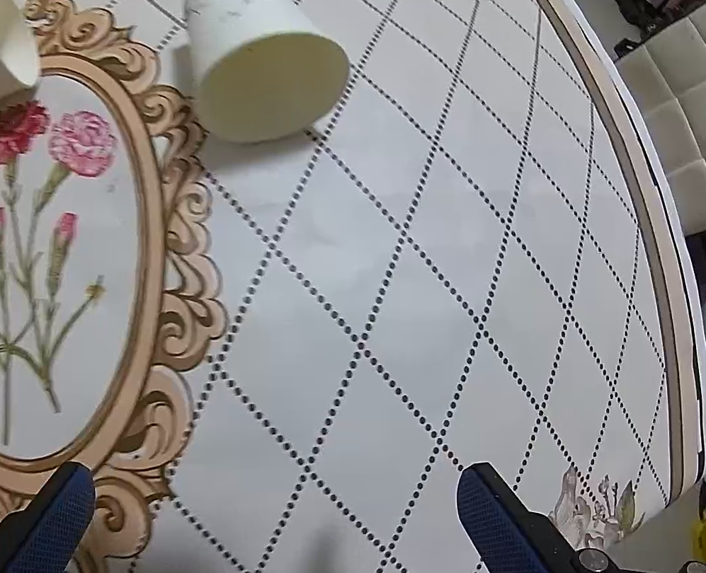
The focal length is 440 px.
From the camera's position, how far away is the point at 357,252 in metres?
0.217

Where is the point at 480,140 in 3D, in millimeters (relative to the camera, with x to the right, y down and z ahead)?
(81, -91, 254)

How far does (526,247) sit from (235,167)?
0.554ft

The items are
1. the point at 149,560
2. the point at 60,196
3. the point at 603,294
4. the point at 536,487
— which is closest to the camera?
the point at 149,560

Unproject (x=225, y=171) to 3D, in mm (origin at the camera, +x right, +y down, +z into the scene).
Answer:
(-62, -59, 209)

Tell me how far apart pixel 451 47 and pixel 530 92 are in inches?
2.56

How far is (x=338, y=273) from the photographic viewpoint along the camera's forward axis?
8.34 inches

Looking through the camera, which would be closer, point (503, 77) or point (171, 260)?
point (171, 260)

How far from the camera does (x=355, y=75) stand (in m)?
0.243

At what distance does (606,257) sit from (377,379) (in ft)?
0.612

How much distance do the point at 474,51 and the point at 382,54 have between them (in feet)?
0.250

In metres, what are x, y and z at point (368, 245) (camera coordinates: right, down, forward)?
(0.008, -0.021, 0.219)

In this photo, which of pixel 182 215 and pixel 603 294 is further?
pixel 603 294

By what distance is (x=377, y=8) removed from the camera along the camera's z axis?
0.263 metres

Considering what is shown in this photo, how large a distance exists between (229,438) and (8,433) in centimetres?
11.4

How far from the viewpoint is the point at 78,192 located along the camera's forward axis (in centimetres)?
18.9

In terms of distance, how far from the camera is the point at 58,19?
0.679ft

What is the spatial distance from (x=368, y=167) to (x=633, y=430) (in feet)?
0.800

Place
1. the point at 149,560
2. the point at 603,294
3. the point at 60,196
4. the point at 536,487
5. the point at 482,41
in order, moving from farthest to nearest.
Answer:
1. the point at 482,41
2. the point at 603,294
3. the point at 536,487
4. the point at 60,196
5. the point at 149,560

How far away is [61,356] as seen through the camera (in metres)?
0.170

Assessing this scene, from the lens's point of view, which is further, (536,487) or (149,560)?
(536,487)

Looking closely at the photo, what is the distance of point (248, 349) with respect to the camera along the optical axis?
0.193 meters

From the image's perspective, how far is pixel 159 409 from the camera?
0.582 ft
